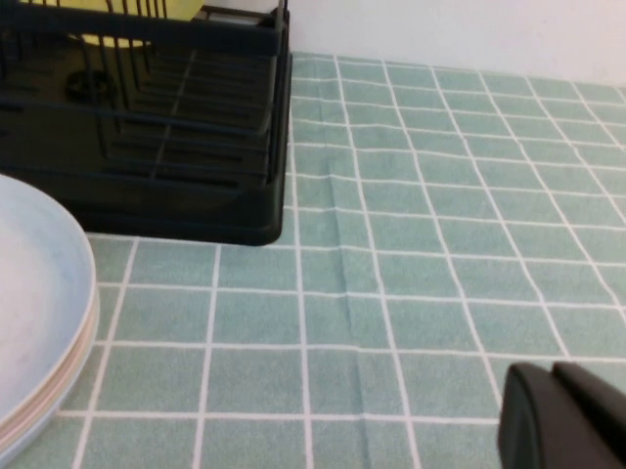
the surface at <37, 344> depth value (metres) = 0.270
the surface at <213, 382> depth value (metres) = 0.292
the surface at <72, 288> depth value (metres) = 0.291
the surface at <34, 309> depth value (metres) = 0.286
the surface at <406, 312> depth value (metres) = 0.348
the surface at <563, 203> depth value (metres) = 0.460
